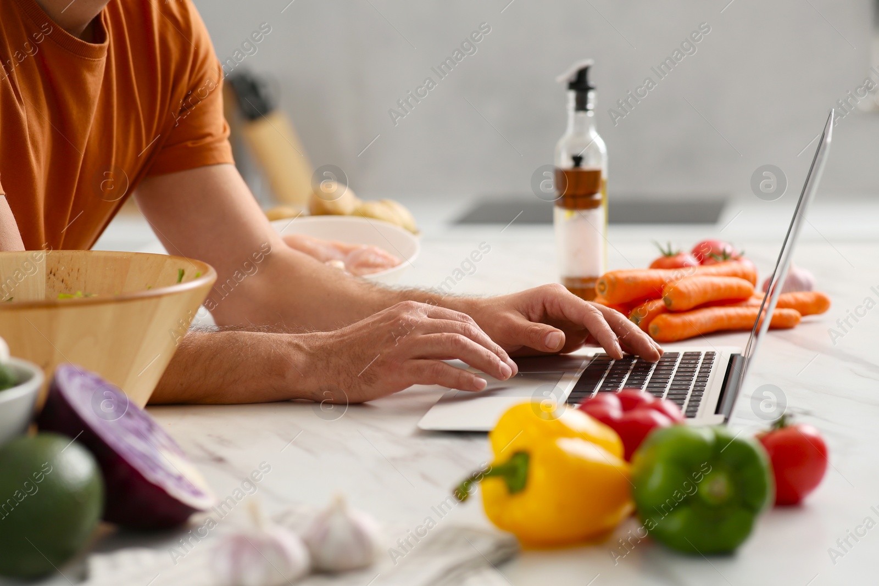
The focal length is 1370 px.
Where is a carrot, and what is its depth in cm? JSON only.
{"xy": [660, 278], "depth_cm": 137.1}
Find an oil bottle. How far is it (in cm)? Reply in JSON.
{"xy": [581, 189], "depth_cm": 144.9}
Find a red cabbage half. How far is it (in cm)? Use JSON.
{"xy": [125, 452], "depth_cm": 88.4}
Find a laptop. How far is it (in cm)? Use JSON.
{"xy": [605, 373], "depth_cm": 118.8}
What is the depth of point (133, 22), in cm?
140.7
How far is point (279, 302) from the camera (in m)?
1.428
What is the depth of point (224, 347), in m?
1.173
